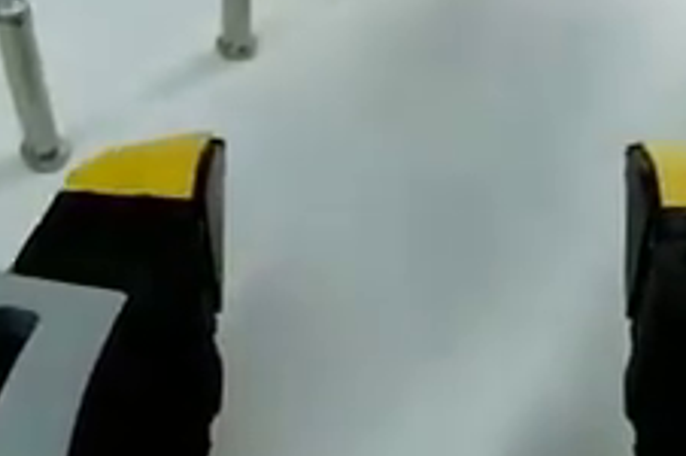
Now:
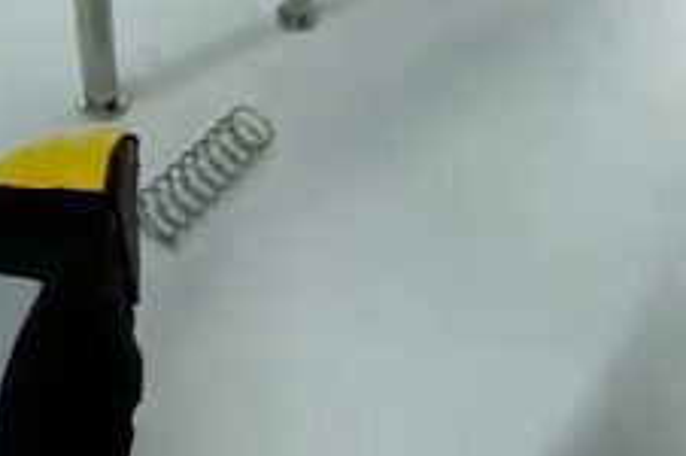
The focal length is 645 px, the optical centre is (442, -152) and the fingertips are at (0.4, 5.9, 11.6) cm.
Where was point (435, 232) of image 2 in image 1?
[386, 262]
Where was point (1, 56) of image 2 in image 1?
out of view
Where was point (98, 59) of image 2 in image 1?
[32, 111]
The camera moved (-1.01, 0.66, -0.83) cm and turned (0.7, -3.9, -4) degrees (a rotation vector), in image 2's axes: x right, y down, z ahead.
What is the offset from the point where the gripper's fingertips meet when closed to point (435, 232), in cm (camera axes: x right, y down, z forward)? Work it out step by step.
Match in image 1: (386, 262)
Lens distortion: too large to triangulate
Depth ≈ 16.0 cm
Right of the camera ≈ -0.2 cm
Down from the camera ≈ 10.9 cm
Offset = (right, down, depth) − fingertips = (-0.2, 10.9, 16.0) − (0.4, 5.9, 11.6) = (-0.6, 5.0, 4.4) cm
Between the fingers? no
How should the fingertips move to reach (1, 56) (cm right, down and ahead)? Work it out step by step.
Match in image 1: out of view, so can't triangulate
Depth ≈ 17.9 cm
Right of the camera ≈ -15.5 cm
Down from the camera ≈ 7.3 cm
Offset = (right, down, depth) − fingertips = (-15.5, 7.3, 17.9) − (0.4, 5.9, 11.6) = (-15.9, 1.4, 6.3) cm
Between the fingers? no
